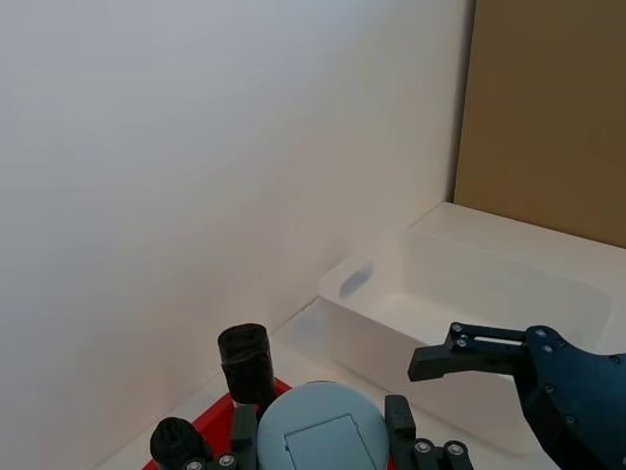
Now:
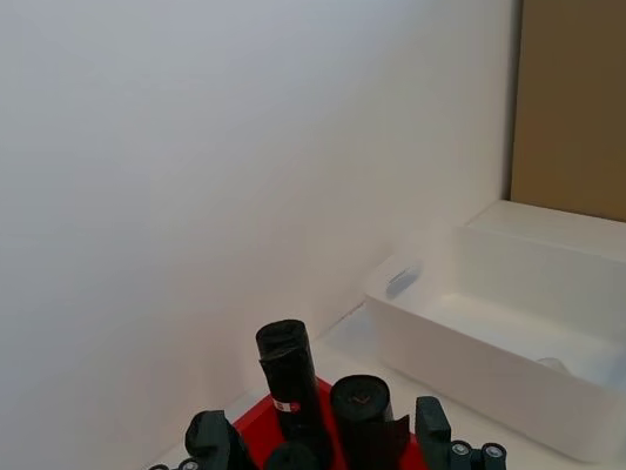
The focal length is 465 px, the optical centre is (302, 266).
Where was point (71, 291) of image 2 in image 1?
[27, 294]
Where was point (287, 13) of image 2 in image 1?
[254, 17]
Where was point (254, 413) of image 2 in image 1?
[212, 412]
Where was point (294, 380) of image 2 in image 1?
[255, 382]
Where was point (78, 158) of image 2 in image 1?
[38, 158]
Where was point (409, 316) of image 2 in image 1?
[362, 319]
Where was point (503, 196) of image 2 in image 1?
[447, 198]
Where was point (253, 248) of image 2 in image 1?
[212, 249]
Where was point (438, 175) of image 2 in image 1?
[389, 178]
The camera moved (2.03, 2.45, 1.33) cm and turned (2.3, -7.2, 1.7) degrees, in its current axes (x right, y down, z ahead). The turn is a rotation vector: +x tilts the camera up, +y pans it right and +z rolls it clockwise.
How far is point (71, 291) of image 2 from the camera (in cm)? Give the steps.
Same point in image 1: (27, 294)
Lens distortion: small
With the camera's turn undone = (27, 294) rotated by (-2.3, 7.2, -1.7) degrees = (101, 317)
Shift in x = 101 - 71 = 30 px
Pixels from centre = 101 - 302 = -201 px
Depth = (focal length * move right - pixels from centre * move ahead) / shift = (465 * 2.03 - (-201) * 1.33) / 30 = (943.95 - (-267.33)) / 30 = 1211.28 / 30 = 40.4 cm
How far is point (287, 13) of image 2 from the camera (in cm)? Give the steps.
Same point in image 1: (254, 17)
Lens distortion: small
With the camera's turn undone = (254, 17) rotated by (-2.3, 7.2, -1.7) degrees = (306, 43)
Shift in y = 43 - 13 = 30 px
Pixels from centre = 43 - 266 = -223 px
Depth = (focal length * move down - pixels from centre * move ahead) / shift = (465 * 2.45 - (-223) * 1.33) / 30 = (1139.25 - (-296.59)) / 30 = 1435.84 / 30 = 47.9 cm
